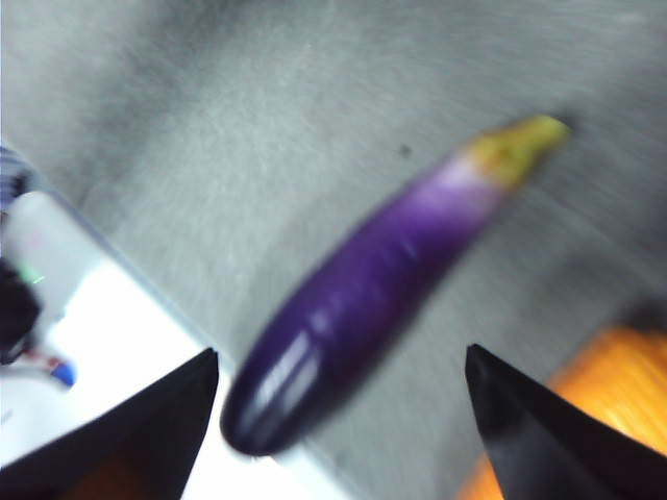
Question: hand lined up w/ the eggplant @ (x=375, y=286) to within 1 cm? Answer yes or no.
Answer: no

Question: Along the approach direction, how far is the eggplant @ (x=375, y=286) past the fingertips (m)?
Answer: approx. 0.079 m

